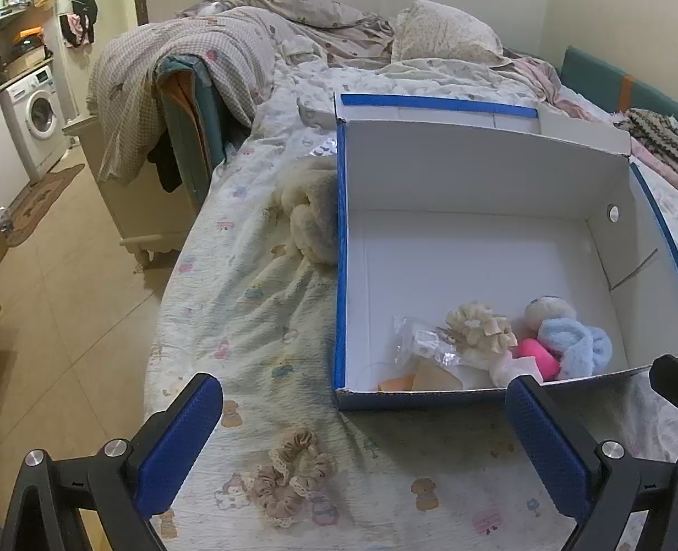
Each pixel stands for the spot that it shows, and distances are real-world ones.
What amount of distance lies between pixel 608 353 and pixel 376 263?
0.26 m

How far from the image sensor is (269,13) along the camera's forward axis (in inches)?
35.58

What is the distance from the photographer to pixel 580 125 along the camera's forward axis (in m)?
0.36

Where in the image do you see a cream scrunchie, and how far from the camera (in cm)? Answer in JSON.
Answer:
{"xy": [481, 332], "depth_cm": 27.5}

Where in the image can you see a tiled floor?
(65,277)

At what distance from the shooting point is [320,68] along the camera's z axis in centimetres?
97.8

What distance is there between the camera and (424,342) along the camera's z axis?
0.993 feet

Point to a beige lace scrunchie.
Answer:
[286, 475]

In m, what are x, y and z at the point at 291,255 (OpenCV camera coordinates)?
(-0.055, -0.023, 0.388)

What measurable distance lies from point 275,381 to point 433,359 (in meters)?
0.14

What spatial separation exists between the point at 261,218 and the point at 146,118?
0.34 meters

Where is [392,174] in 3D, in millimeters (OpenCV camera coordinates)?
(53, -102, 328)

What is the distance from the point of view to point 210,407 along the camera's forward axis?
0.10 metres

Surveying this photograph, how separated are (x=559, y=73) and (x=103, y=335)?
2.20m

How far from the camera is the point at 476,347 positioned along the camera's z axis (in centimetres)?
28.1

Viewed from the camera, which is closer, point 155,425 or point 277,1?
point 155,425

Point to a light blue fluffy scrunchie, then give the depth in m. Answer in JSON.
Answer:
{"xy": [577, 342], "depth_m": 0.235}

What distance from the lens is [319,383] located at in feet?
0.93

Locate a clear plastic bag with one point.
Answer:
(420, 345)

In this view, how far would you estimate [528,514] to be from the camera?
0.621 feet

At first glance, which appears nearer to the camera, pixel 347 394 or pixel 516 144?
pixel 347 394

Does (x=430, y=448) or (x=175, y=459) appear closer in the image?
(x=175, y=459)

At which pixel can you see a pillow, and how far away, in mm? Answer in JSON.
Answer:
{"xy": [439, 32], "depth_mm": 948}
